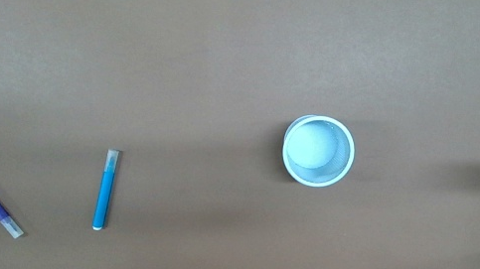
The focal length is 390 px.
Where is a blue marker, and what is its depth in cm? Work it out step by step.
Pixel: (112, 154)
Opposite edges: (97, 230), (114, 149)
Apparent size = √((114 − 97)² + (230 − 149)²) = 83 px
Actual size ≈ 13.1 cm
Depth = focal length × actual size ÷ apparent size = 390 × 13.1 ÷ 83 = 61.6 cm
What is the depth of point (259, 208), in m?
0.601
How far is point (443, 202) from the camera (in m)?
0.591
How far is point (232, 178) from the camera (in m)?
0.590
